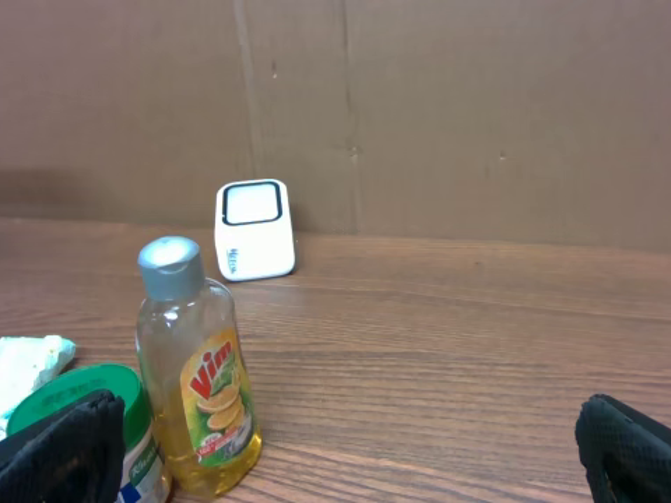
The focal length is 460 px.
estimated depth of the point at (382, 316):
460 millimetres
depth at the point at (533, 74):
498 millimetres
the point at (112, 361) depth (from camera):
428 millimetres
